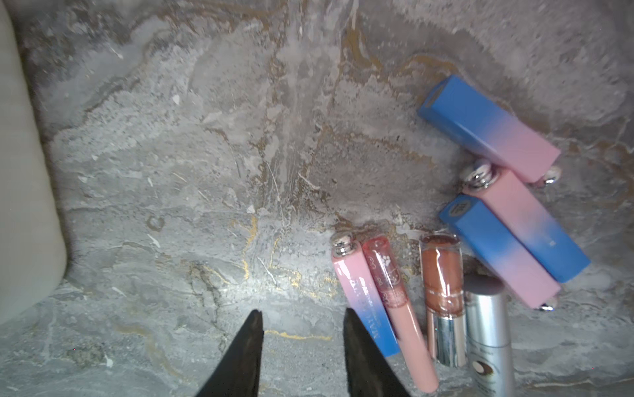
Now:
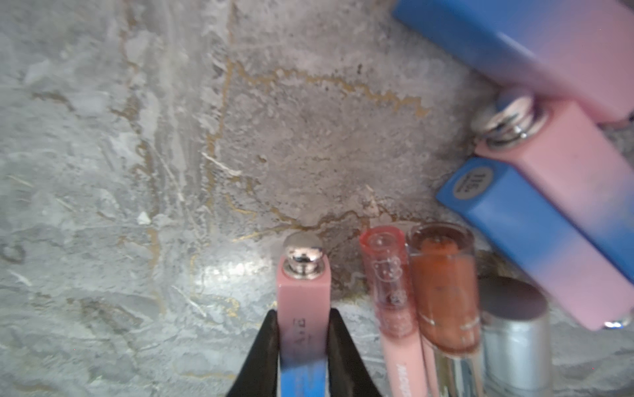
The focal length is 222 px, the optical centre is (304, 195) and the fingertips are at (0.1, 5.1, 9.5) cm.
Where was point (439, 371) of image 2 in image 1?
[436, 329]
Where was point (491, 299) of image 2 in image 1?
[470, 285]
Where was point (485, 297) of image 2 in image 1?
[467, 283]
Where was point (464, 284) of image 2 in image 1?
[453, 267]
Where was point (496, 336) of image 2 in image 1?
[473, 308]
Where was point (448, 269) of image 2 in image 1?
[444, 257]
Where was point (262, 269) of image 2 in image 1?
[321, 252]
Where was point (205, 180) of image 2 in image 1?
[296, 190]
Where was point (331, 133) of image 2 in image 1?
[377, 171]
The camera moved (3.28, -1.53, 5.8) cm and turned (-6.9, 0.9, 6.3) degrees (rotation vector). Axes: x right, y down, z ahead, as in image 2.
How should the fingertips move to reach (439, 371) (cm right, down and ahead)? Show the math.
Match in image 1: (436, 329)
Lens distortion: small
With the camera's turn undone = (436, 329) rotated by (6.9, -0.9, -6.3) degrees = (435, 280)
Parallax in y = 280 − 371 = -91 px
Pixels from centre = 280 − 195 = 85 px
Depth = (focal length × move down − pixels from centre × move ahead) / parallax = (222 × (-1.53) − 85 × 5.8) / (-91) = (-339.66 − 493) / (-91) = -832.66 / (-91) = 9.2 cm
Right of the camera ≈ 5.6 cm
Down from the camera ≈ 6.8 cm
Offset = (right, down, depth) − fingertips = (5.6, 6.8, 9.2) − (0.1, 5.1, 9.5) = (5.5, 1.7, -0.3) cm
If I closed now, would that point be between the fingertips? no
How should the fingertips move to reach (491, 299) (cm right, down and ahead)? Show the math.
Match in image 1: (470, 285)
Lens distortion: small
With the camera's turn undone = (470, 285) rotated by (6.9, -0.9, -6.3) degrees = (466, 237)
Parallax in y = 237 − 299 = -62 px
Pixels from centre = 237 − 195 = 42 px
Depth = (focal length × move down − pixels from centre × move ahead) / parallax = (222 × (-1.53) − 42 × 5.8) / (-62) = (-339.66 − 243.6) / (-62) = -583.26 / (-62) = 9.4 cm
Right of the camera ≈ 8.0 cm
Down from the camera ≈ 4.1 cm
Offset = (right, down, depth) − fingertips = (8.0, 4.1, 9.4) − (0.1, 5.1, 9.5) = (7.9, -1.0, -0.1) cm
If I closed now, would that point be between the fingertips? no
